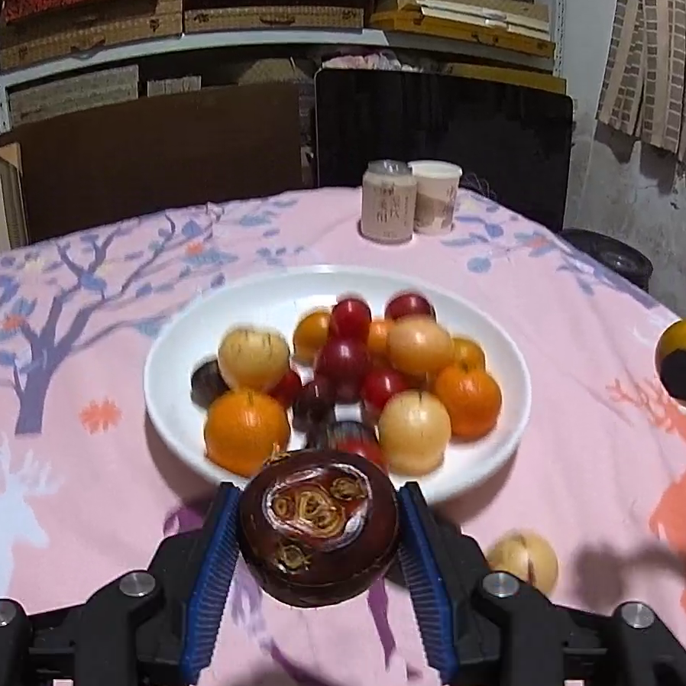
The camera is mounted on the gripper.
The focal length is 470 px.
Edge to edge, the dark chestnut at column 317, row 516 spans 4 centimetres.
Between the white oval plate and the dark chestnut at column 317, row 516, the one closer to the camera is the dark chestnut.
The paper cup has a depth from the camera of 52 centimetres.
